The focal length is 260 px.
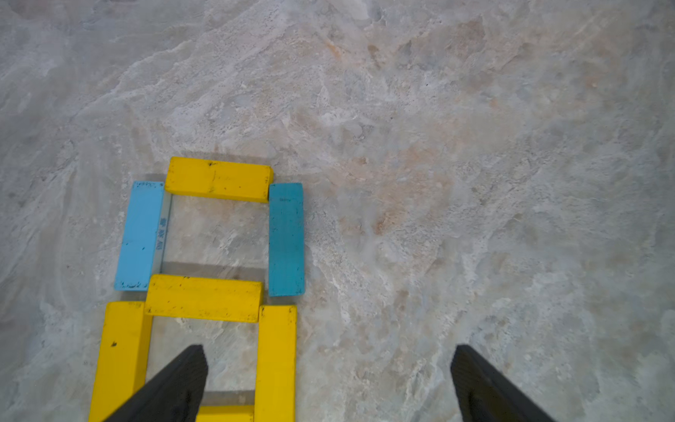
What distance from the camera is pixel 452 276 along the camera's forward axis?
0.768 ft

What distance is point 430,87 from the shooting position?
27.7 cm

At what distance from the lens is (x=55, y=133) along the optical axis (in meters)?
0.244

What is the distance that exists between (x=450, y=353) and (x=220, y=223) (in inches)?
8.97

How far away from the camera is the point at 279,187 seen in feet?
0.751

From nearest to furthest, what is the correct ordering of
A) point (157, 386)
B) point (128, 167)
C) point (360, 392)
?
point (157, 386), point (360, 392), point (128, 167)

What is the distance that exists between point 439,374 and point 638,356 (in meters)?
0.175

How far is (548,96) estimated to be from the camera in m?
0.282

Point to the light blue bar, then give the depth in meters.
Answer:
(140, 237), 0.214 meters

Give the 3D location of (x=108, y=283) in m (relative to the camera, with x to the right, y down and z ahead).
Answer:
(-0.199, 0.058, 0.218)

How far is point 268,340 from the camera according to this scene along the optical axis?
0.665ft

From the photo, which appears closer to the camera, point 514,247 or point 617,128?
point 514,247

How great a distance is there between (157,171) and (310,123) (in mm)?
152

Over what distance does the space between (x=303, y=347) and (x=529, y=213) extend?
240 mm

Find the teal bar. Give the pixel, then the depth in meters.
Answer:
(285, 239), 0.219 meters

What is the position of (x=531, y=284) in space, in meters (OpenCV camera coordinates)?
(0.175, 0.062, 0.236)

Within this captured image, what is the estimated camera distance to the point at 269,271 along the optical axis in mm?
214

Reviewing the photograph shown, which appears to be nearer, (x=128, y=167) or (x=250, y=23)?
(x=128, y=167)

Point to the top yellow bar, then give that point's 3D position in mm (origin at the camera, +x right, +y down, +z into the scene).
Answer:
[218, 180], at (-106, -26, 227)

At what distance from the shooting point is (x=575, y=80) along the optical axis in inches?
11.35
